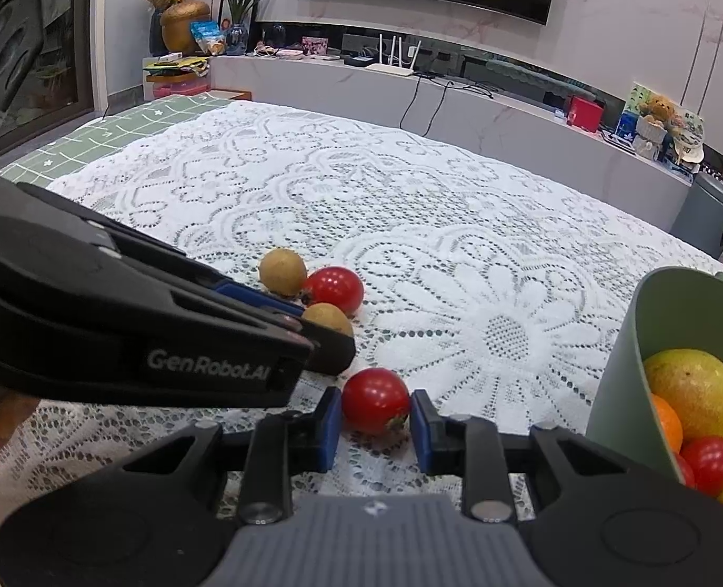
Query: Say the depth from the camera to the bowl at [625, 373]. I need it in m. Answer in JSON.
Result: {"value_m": 0.107}
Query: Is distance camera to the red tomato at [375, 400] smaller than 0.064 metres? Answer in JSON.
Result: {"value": false}
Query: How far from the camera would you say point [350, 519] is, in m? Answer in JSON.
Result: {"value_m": 0.051}
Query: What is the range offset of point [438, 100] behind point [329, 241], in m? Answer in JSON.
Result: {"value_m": 1.214}
